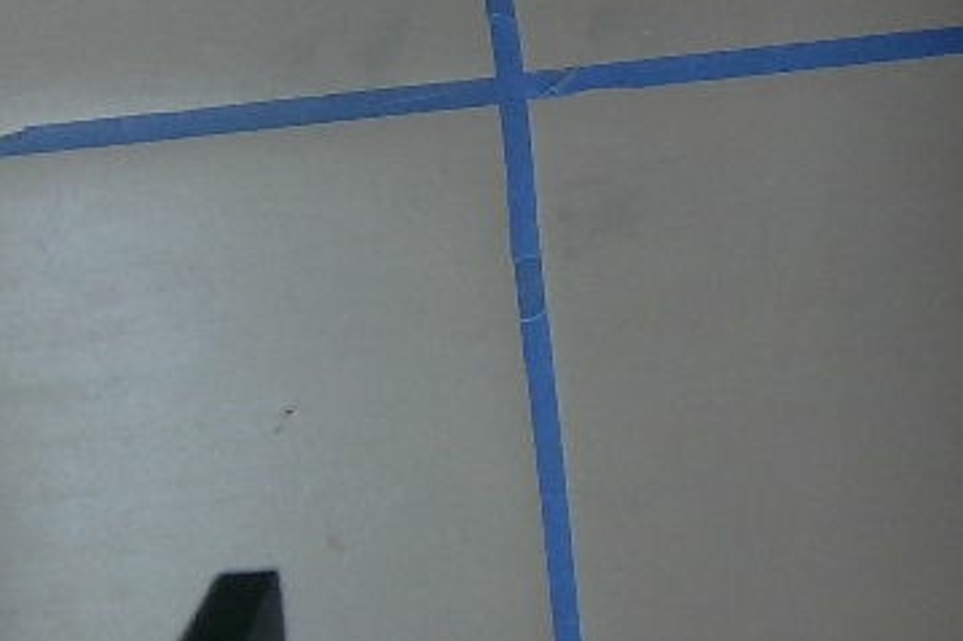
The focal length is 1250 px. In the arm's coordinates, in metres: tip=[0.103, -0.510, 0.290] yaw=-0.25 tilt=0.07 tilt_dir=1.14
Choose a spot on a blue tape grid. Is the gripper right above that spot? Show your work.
Blue tape grid: at (505, 87)
Where the gripper would land: (589, 270)
Gap right in the image ≈ -0.029 m
Gap up in the image ≈ 0.068 m
Image right, in the arm's axes = (cos(yaw), sin(yaw)) = (cos(-0.25), sin(-0.25)) = (0.969, -0.247)
Image up, in the arm's axes = (-sin(yaw), cos(yaw)) = (0.247, 0.969)
Move = gap right · image right + gap up · image up = -0.029 · (0.969, -0.247) + 0.068 · (0.247, 0.969) = (-0.011, 0.073) m
Goal = tip + move = (0.103, -0.510) + (-0.011, 0.073) = (0.092, -0.437) m
Distance to move = √((-0.011)² + 0.073²) = 0.074 m
Lined up (within 0.02 m)? 0.074 ≥ 0.02, so no
